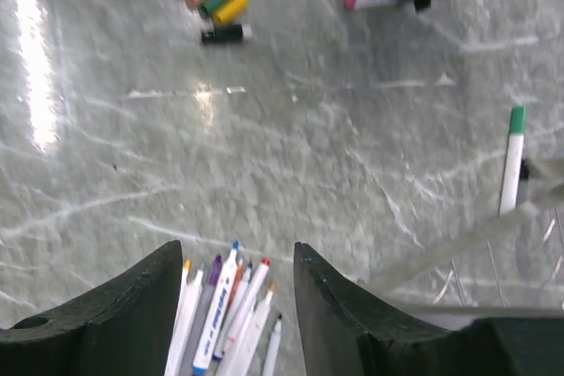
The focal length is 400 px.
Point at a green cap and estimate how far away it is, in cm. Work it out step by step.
Location: (518, 117)
Edges: (517, 134), (519, 106)
Size in pixels = √((519 - 517)² + (134 - 106)²) = 28 px
Actual size ≈ 3.0 cm
Distance = focal length · actual size / size in pixels = 400 · 3.0 / 28 = 42.9 cm
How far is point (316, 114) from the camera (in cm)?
35.5
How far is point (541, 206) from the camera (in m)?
0.421
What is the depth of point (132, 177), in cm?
31.8
